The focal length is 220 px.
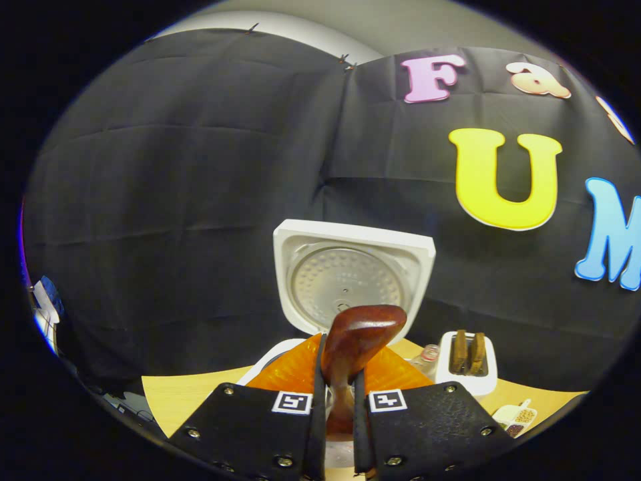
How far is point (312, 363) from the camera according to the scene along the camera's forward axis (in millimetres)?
100

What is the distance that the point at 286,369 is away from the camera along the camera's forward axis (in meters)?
0.092

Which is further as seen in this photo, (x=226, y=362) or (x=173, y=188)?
(x=226, y=362)

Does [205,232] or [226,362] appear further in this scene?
[226,362]

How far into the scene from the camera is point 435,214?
20.83 inches

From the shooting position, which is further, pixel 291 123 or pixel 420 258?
pixel 291 123

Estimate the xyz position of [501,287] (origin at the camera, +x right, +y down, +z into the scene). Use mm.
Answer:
(454, 134, 385)

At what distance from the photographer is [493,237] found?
40.7 centimetres

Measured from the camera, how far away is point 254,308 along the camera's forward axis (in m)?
0.859

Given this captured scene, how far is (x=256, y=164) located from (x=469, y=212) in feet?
2.408

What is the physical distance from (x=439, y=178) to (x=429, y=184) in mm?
36

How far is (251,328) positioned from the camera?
0.859 m

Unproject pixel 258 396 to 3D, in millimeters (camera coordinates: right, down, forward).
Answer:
(-27, 71, 62)

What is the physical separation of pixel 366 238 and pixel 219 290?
2.300 feet

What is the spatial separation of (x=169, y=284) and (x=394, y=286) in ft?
2.483

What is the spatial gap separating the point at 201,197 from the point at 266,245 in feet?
1.110

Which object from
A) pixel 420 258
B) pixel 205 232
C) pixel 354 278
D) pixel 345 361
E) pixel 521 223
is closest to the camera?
pixel 345 361

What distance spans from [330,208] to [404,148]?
38.1cm

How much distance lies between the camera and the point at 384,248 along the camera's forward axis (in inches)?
10.77

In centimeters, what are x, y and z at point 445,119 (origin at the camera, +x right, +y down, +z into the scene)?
(36.7, -42.1, 46.8)

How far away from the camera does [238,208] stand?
29.40 inches

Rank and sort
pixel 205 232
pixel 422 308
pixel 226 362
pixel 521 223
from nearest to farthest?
pixel 521 223 → pixel 422 308 → pixel 205 232 → pixel 226 362

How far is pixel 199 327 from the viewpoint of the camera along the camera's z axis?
71.2 cm
